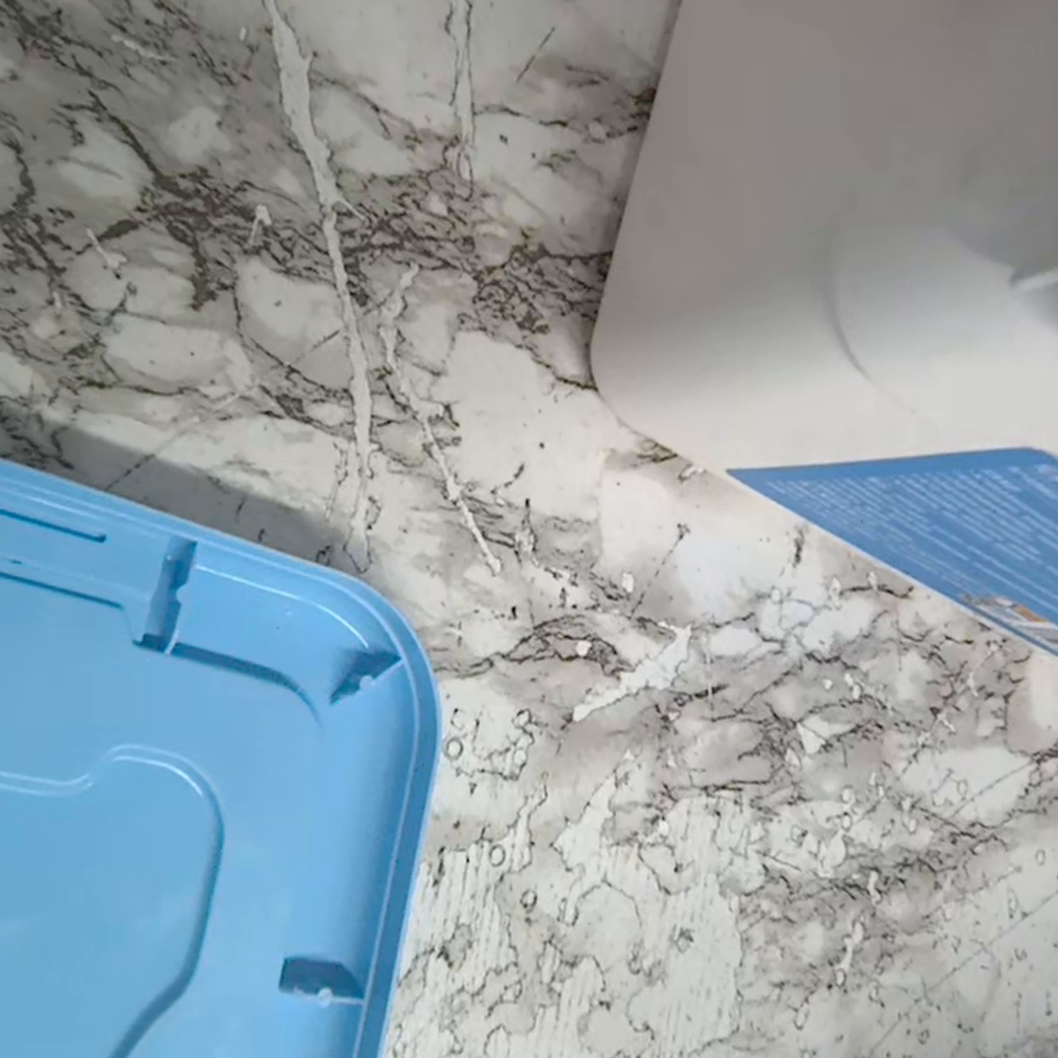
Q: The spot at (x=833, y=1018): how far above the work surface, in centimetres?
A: 0.0 cm.
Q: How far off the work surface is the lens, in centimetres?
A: 24.6 cm.
